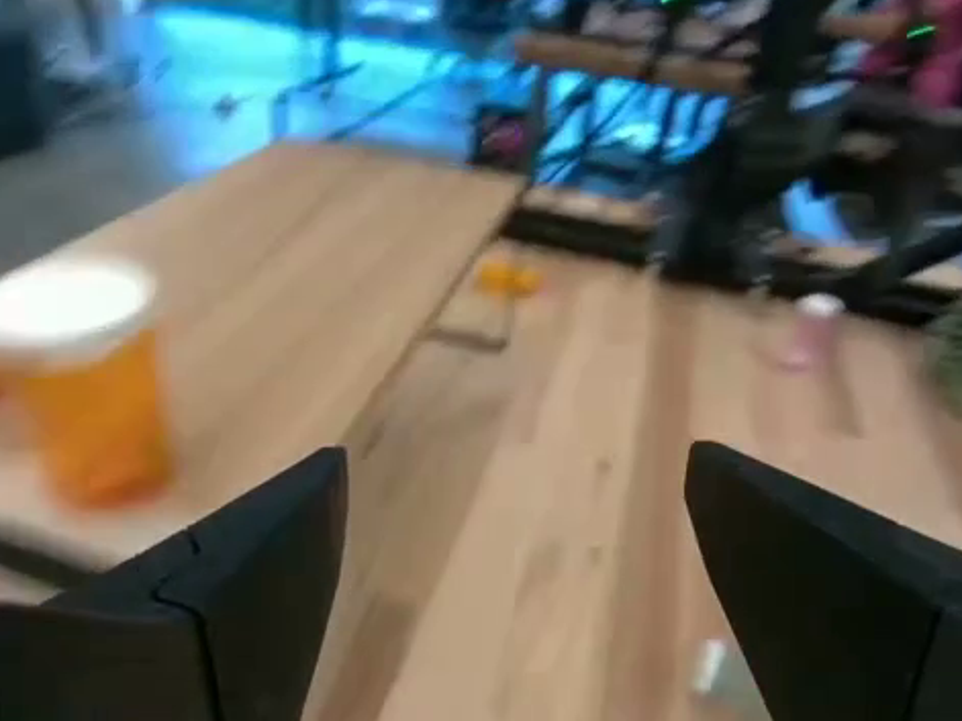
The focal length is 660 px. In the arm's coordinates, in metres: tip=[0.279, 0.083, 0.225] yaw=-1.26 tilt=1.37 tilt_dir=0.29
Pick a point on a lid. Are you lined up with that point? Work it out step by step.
Lid: at (62, 311)
Where the gripper would land if lowered straight down: below the picture
Error right in the picture ~ -0.116 m
Error up in the picture ~ 0.074 m
Picture right, in the arm's axes = (cos(yaw), sin(yaw)) = (cos(-1.26), sin(-1.26)) = (0.306, -0.952)
Picture up, in the arm's axes = (-sin(yaw), cos(yaw)) = (0.952, 0.306)
Move = error right * picture right + error up * picture up = -0.116 * (0.306, -0.952) + 0.074 * (0.952, 0.306) = (0.035, 0.133) m
Goal = tip + move = (0.279, 0.083) + (0.035, 0.133) = (0.314, 0.216) m
Length of the move = sqrt(0.035**2 + 0.133**2) = 0.138 m
Lined up (within 0.02 m)? 0.138 >= 0.02, so no
